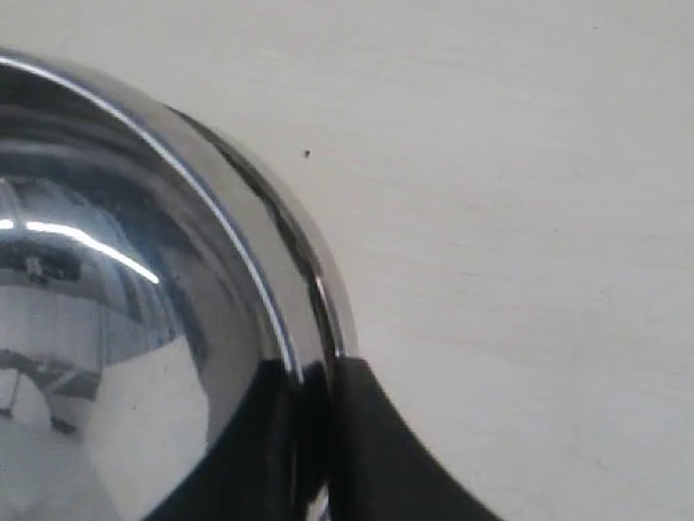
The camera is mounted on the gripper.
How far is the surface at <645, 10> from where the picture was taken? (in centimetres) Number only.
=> 18.6
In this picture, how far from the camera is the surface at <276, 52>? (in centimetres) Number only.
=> 20.8
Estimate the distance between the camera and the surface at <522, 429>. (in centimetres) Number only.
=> 19.9
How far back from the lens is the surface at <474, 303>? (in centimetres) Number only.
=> 20.0
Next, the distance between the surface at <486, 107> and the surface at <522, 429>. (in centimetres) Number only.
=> 9.5
